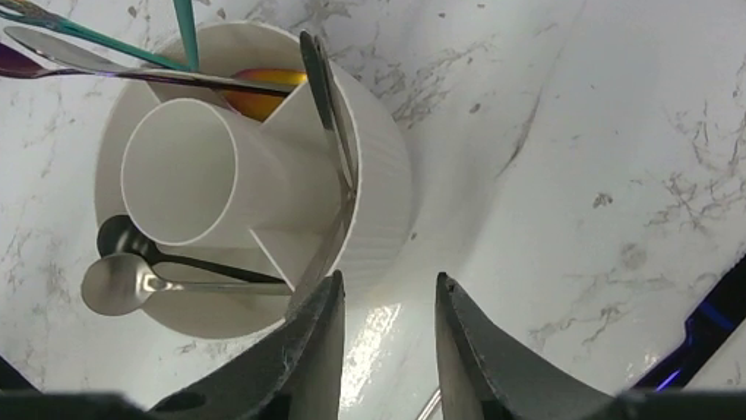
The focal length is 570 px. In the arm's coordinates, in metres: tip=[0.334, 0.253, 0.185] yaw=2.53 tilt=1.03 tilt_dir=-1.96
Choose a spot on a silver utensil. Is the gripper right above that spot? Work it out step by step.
Silver utensil: pixel (117, 283)
Where the gripper would land: (500, 285)
Offset right in the picture ~ -0.159 m
Offset up in the picture ~ 0.002 m
Picture right, in the arm's axes = (cos(yaw), sin(yaw)) = (cos(2.53), sin(2.53)) = (-0.819, 0.574)
Picture up, in the arm's axes = (-sin(yaw), cos(yaw)) = (-0.574, -0.819)
Move = offset right * picture right + offset up * picture up = -0.159 * (-0.819, 0.574) + 0.002 * (-0.574, -0.819) = (0.129, -0.093) m
Goal = tip + move = (0.334, 0.253) + (0.129, -0.093) = (0.463, 0.160) m
Distance to move = sqrt(0.129**2 + (-0.093)**2) = 0.159 m
Lined up (within 0.02 m)? 0.159 >= 0.02, so no
